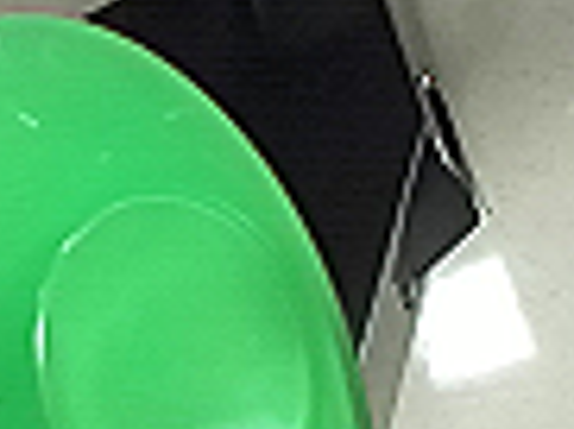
<question>Can you tell me whether the point at 22,47 or the point at 318,211 is closer to the camera?</question>
<answer>Pretty sure it's the point at 22,47.</answer>
<question>Distance from camera to the point at 230,261: does it exceed 10 cm?</question>
<answer>yep</answer>
<question>how far away is the point at 66,66 from the camera in this shot
No need to be exact.</question>
<answer>Roughly 15 cm.</answer>
<question>From where this photo was taken, how far away is the point at 274,22? No need to be exact.</question>
<answer>It's 47 cm away.</answer>
